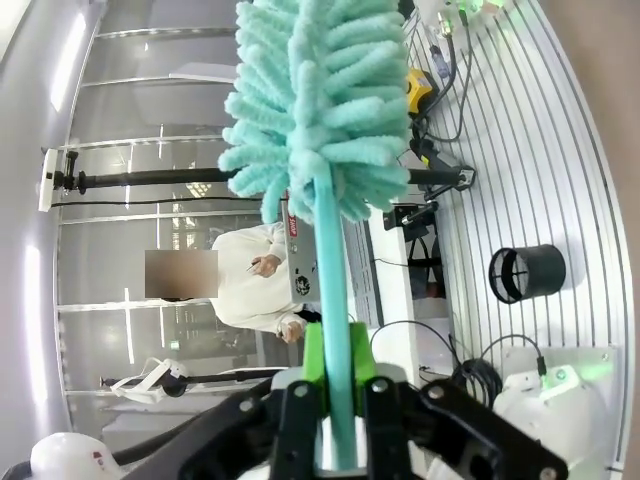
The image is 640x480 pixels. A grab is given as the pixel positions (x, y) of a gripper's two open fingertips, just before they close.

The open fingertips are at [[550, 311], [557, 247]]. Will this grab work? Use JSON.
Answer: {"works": false, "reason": "misses"}

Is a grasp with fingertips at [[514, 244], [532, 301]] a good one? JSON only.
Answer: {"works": true}

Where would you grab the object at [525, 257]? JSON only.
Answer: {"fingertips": [[517, 243], [524, 304]]}

